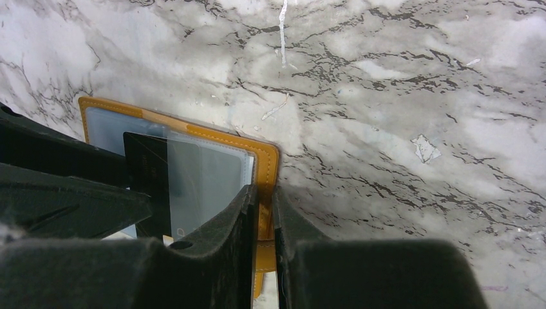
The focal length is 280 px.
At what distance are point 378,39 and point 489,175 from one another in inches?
2.66

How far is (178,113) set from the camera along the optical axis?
17.0 centimetres

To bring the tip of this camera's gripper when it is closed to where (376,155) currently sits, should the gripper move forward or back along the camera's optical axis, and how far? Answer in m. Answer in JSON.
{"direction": "back", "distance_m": 0.026}

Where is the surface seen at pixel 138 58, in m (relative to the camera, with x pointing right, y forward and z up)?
(-0.085, 0.173, 0.061)

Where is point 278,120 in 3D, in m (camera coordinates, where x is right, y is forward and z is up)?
(0.002, 0.140, 0.018)

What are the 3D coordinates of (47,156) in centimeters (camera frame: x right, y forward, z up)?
(-13.0, 15.8, 0.0)

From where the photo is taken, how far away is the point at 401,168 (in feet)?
0.393

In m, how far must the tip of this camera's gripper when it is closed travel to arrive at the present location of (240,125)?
0.038

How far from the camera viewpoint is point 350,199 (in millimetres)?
134

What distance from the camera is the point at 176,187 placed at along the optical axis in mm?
173

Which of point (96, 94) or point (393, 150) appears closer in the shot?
point (393, 150)

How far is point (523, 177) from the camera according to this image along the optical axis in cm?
10.1

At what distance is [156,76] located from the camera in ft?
0.558

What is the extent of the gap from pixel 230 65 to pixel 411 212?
11.2 centimetres

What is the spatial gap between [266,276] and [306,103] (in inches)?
4.36

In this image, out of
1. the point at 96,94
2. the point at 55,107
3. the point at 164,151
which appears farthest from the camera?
the point at 55,107

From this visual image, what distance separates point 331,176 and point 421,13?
0.076 meters

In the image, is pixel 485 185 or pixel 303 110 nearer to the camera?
pixel 485 185

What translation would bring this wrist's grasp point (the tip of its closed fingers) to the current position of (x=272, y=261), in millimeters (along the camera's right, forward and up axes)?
(4, 14, -42)

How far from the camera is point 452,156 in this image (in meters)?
0.109

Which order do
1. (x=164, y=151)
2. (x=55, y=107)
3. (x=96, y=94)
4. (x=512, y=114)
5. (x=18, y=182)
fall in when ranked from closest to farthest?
(x=512, y=114)
(x=18, y=182)
(x=164, y=151)
(x=96, y=94)
(x=55, y=107)

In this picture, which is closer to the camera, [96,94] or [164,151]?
[164,151]

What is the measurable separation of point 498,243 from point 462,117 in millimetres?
53

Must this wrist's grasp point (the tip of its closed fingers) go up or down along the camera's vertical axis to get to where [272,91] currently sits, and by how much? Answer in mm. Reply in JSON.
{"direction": "up", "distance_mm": 50}

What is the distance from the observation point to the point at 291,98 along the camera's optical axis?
0.134 m

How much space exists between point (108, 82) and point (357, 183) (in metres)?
0.178

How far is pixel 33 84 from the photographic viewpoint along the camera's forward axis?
238mm
